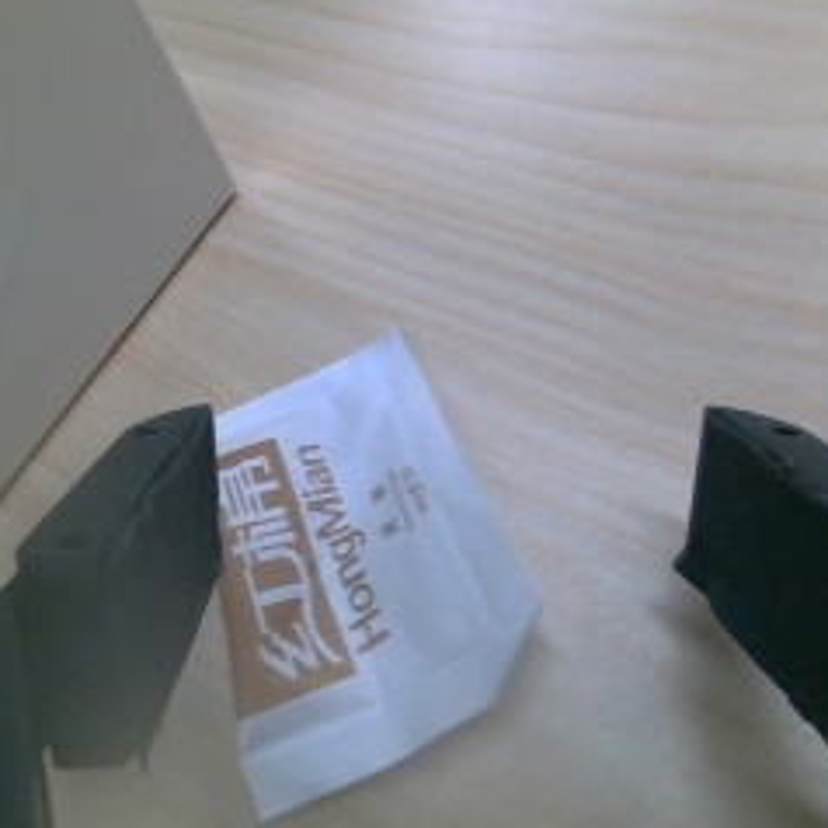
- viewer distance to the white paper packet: 12cm.
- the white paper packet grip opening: 5cm.
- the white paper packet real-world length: 7cm.
